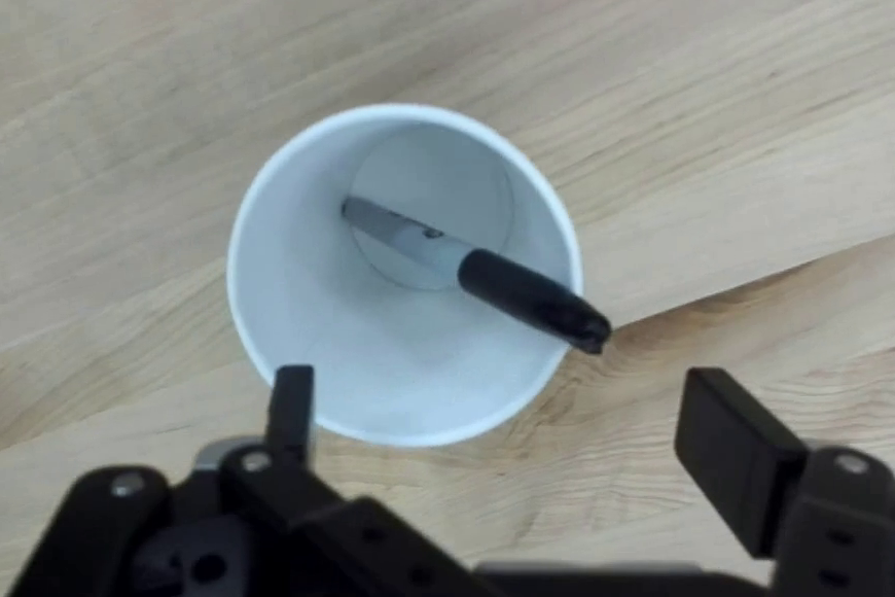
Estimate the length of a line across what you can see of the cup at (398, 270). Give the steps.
True span: about 9.0 cm
Edges: (267, 161), (541, 388)
Apparent span = sqrt((541 - 267)^2 + (388 - 161)^2) = 356 px
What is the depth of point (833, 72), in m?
0.250
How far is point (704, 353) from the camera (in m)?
0.290
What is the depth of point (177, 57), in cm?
28.5
